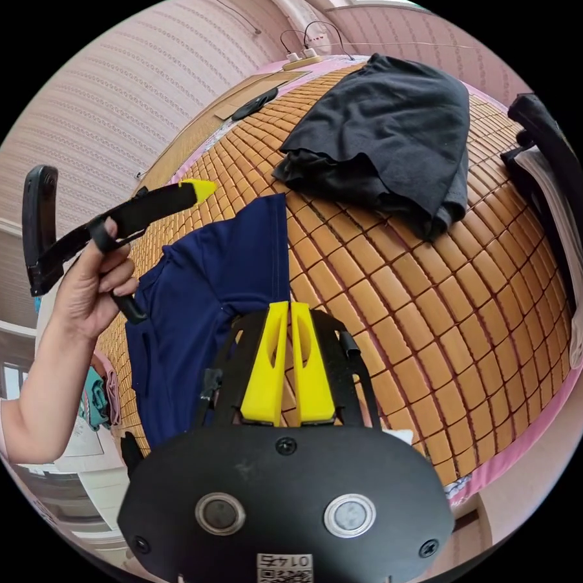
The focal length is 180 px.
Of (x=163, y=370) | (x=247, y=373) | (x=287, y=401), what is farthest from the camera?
(x=163, y=370)

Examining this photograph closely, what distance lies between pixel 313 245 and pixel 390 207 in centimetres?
8.8

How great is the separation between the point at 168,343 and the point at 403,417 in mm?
363

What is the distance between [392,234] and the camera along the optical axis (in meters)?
0.155

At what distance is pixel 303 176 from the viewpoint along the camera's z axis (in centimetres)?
18.9

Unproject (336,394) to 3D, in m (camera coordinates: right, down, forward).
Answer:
(0.017, 0.039, 0.061)

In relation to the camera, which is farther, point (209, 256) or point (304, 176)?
point (209, 256)

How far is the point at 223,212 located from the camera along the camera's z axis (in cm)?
28.1

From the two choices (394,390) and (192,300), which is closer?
(394,390)

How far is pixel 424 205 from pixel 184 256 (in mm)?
345

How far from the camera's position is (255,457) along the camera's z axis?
3.7 cm

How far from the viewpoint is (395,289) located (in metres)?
0.145

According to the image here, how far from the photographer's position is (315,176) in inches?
7.03

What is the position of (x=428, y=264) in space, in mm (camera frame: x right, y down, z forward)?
(125, -27, 136)

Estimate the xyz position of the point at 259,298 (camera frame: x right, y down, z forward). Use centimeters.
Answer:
(-3.7, 0.8, 20.3)

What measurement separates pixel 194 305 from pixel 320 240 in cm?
20.8

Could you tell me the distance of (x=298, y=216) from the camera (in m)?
0.211

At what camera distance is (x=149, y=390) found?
0.287 metres

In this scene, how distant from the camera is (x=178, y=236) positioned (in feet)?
1.122

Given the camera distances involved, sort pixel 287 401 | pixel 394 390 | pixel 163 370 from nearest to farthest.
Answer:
pixel 394 390
pixel 287 401
pixel 163 370

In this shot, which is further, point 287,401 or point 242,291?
point 242,291

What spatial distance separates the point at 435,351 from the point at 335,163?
20.2 centimetres

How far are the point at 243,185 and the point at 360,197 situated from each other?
215 mm
